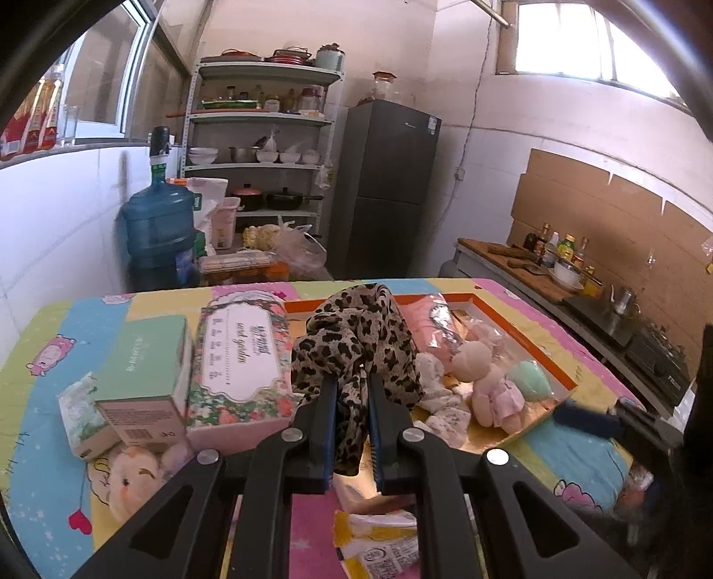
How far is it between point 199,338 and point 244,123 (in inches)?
79.40

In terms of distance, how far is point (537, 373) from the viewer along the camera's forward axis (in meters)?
0.23

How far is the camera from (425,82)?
179.2 cm

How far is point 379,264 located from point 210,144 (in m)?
1.60

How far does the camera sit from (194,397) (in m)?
0.15

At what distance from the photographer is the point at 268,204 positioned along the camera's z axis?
180.1 cm

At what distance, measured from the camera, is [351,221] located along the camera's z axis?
1.80m

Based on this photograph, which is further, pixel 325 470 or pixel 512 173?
pixel 512 173

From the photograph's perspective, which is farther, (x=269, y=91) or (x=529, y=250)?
(x=269, y=91)

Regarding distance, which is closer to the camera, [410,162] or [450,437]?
[450,437]

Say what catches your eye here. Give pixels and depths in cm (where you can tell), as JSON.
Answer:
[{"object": "tissue pack", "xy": [85, 414]}, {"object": "floral tissue box", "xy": [241, 356], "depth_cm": 17.9}, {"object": "yellow packet", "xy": [383, 548]}, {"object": "green carton", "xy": [147, 374], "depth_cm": 13.5}, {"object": "pink dress", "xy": [508, 400], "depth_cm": 21.0}, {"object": "leopard-print scarf", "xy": [357, 330], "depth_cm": 12.6}]

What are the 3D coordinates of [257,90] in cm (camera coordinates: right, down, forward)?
(-70.0, -160.6, 141.0)

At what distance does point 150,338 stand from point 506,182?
1.88 metres

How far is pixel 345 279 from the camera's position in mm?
2024

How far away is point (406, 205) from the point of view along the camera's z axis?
1.86 m

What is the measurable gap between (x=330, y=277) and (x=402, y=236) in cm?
109.3

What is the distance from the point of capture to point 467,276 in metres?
1.19

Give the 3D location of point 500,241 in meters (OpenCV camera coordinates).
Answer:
(0.944, -0.452, 1.537)
